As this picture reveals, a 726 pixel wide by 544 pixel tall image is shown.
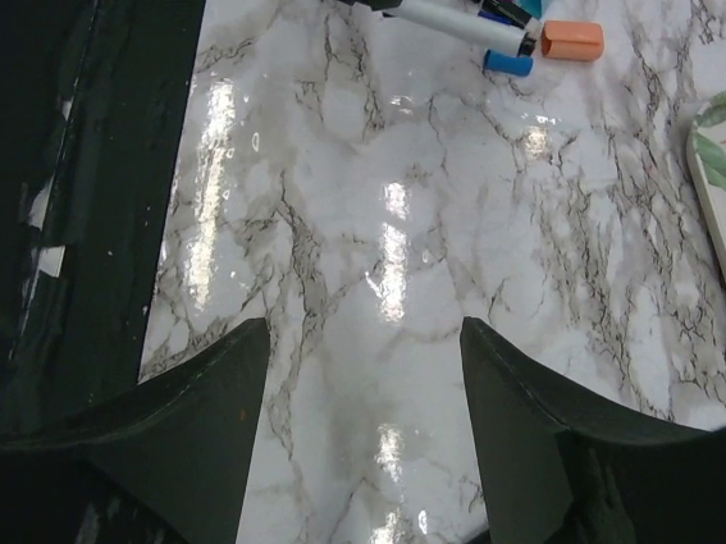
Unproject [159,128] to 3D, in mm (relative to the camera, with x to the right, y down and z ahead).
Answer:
(-118, -83, 294)

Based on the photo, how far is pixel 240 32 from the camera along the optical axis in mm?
313

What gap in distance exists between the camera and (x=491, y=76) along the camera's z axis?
0.326 m

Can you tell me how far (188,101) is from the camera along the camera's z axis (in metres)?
0.299

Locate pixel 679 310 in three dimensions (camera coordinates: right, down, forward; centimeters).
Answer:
(19.8, 2.4, 30.5)

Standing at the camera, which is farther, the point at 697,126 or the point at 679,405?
the point at 697,126

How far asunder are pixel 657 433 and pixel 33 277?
0.293m

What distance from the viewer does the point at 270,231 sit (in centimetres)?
28.8

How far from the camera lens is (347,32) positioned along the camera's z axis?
1.054ft

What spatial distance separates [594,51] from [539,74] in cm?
3.9

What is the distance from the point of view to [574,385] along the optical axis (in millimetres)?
92

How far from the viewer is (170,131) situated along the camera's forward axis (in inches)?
11.57

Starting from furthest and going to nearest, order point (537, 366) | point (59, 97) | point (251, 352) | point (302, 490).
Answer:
point (59, 97) → point (302, 490) → point (251, 352) → point (537, 366)

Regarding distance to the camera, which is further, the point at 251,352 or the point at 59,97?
the point at 59,97

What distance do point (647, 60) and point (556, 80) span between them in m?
0.075

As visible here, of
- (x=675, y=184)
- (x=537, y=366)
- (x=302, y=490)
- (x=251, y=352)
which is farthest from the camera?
(x=675, y=184)

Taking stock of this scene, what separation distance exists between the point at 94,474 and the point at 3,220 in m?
0.266

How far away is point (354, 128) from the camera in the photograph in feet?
1.008

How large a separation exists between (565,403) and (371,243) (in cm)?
21.6

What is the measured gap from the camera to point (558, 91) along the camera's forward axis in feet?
1.081

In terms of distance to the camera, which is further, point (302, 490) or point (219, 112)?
point (219, 112)

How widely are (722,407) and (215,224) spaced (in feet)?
1.052

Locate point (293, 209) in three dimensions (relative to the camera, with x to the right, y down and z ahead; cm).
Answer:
(-4.0, -3.6, 29.2)
